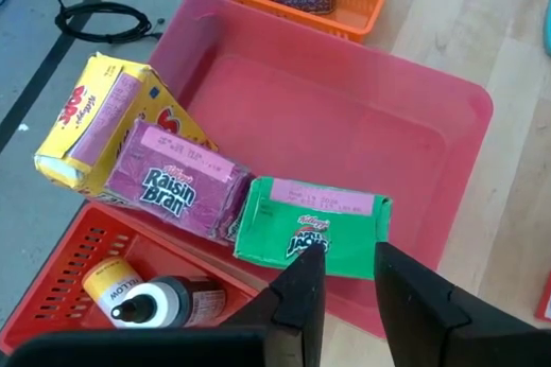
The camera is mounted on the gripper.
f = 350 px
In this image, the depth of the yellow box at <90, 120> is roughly 0.18 meters.
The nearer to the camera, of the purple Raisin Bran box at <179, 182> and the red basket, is the purple Raisin Bran box.
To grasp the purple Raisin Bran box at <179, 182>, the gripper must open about 0.04 meters.
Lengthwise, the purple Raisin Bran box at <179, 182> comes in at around 0.07 meters.
